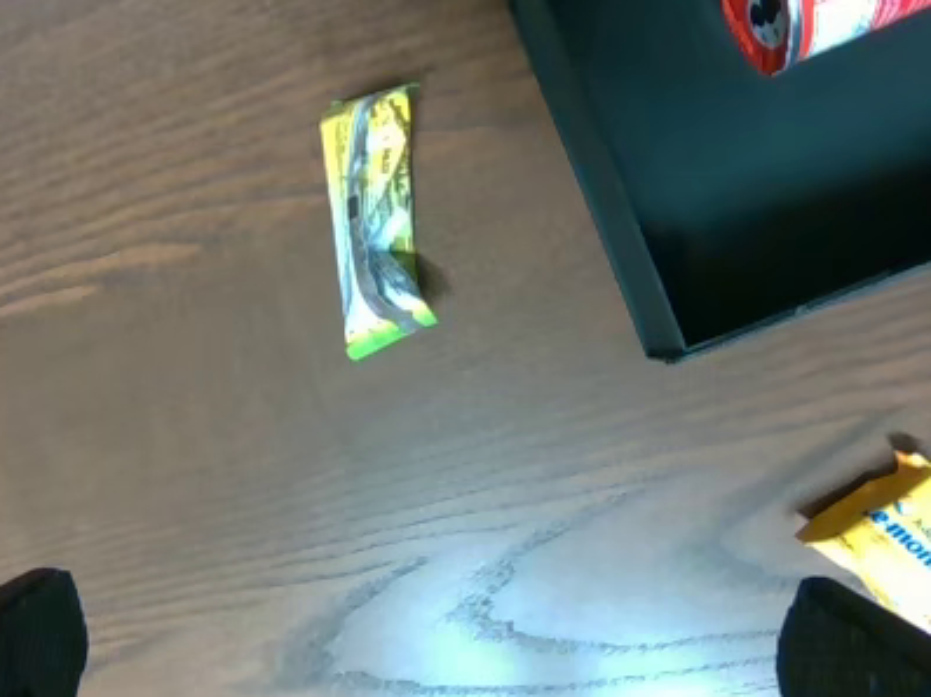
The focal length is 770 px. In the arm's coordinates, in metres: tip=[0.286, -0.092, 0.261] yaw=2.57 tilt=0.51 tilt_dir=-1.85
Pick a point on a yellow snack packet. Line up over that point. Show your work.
Yellow snack packet: pixel (892, 531)
Spot straight below the gripper: (512, 429)
Gap right in the picture ≈ 0.157 m
Gap up in the picture ≈ -0.036 m
Picture right, in the arm's axes = (cos(yaw), sin(yaw)) = (cos(2.57), sin(2.57)) = (-0.841, 0.541)
Picture up, in the arm's axes = (-sin(yaw), cos(yaw)) = (-0.541, -0.841)
Move = gap right · picture right + gap up · picture up = 0.157 · (-0.841, 0.541) + (-0.036) · (-0.541, -0.841) = (-0.113, 0.115) m
New position = tip + move = (0.286, -0.092) + (-0.113, 0.115) = (0.173, 0.023) m
Length of the move = √((-0.113)² + 0.115²) = 0.161 m
Lined up before the move (within 0.02 m)? 0.161 ≥ 0.02, so no
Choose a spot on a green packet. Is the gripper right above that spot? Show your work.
Green packet: pixel (364, 123)
Spot straight below the gripper: (512, 429)
Gap right in the picture ≈ -0.065 m
Gap up in the picture ≈ 0.139 m
Picture right, in the arm's axes = (cos(yaw), sin(yaw)) = (cos(2.57), sin(2.57)) = (-0.841, 0.541)
Picture up, in the arm's axes = (-sin(yaw), cos(yaw)) = (-0.541, -0.841)
Move = gap right · picture right + gap up · picture up = -0.065 · (-0.841, 0.541) + 0.139 · (-0.541, -0.841) = (-0.021, -0.152) m
New position = tip + move = (0.286, -0.092) + (-0.021, -0.152) = (0.265, -0.244) m
Length of the move = √((-0.021)² + (-0.152)²) = 0.153 m
Lined up (within 0.02 m)? 0.153 ≥ 0.02, so no
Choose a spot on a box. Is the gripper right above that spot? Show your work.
Box: pixel (786, 186)
Spot straight below the gripper: (512, 429)
Gap right in the picture ≈ 0.122 m
Gap up in the picture ≈ 0.112 m
Picture right, in the arm's axes = (cos(yaw), sin(yaw)) = (cos(2.57), sin(2.57)) = (-0.841, 0.541)
Picture up, in the arm's axes = (-sin(yaw), cos(yaw)) = (-0.541, -0.841)
Move = gap right · picture right + gap up · picture up = 0.122 · (-0.841, 0.541) + 0.112 · (-0.541, -0.841) = (-0.163, -0.028) m
New position = tip + move = (0.286, -0.092) + (-0.163, -0.028) = (0.123, -0.120) m
Length of the move = √((-0.163)² + (-0.028)²) = 0.165 m
Lined up (within 0.02 m)? 0.165 ≥ 0.02, so no
